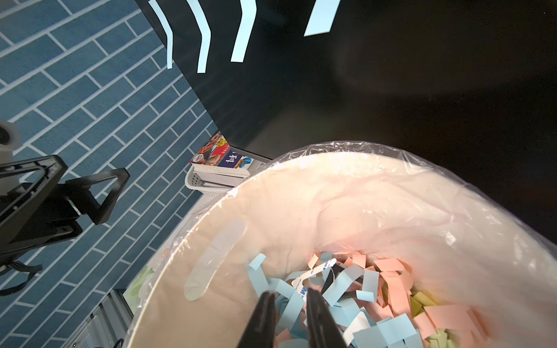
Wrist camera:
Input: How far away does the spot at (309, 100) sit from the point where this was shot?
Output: 0.223 metres
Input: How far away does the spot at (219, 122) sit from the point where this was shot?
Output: 0.411 metres
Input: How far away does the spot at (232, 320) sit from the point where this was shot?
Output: 0.237 metres
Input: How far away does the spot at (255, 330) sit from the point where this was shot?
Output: 0.067 metres
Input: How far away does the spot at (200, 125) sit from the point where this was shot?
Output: 0.765 metres
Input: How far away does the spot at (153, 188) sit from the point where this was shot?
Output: 0.678 metres
